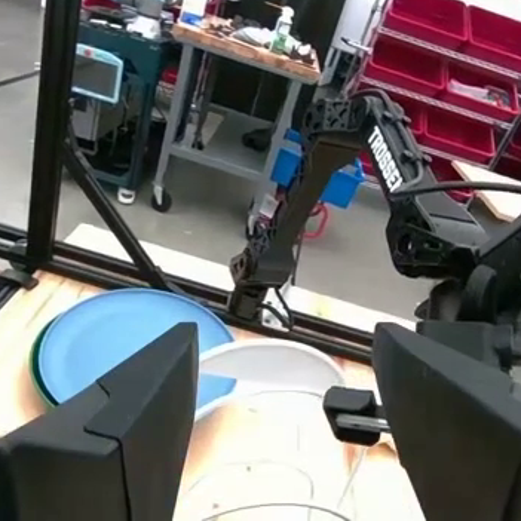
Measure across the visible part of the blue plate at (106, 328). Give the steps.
Actual size ≈ 25.0 cm
Opposite edges: (37, 363), (200, 305)
Size in the image = √((200 - 37)² + (363 - 305)²) = 173 px
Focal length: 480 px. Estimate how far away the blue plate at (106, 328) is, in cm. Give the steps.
Depth = focal length · actual size / size in the image = 480 · 25.0 / 173 = 69.4 cm
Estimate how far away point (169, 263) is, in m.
0.937
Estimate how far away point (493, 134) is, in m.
3.560
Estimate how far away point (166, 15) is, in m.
2.390
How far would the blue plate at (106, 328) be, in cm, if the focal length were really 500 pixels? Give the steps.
Depth = focal length · actual size / size in the image = 500 · 25.0 / 173 = 72.3 cm
